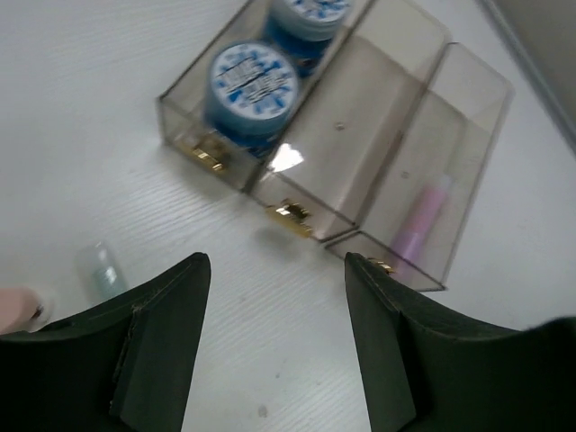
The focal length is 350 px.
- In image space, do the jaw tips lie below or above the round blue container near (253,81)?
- Below
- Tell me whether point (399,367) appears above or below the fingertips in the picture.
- Below
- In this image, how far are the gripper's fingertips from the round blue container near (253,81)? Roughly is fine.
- 6 in
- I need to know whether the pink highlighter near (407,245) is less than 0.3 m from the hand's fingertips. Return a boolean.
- True
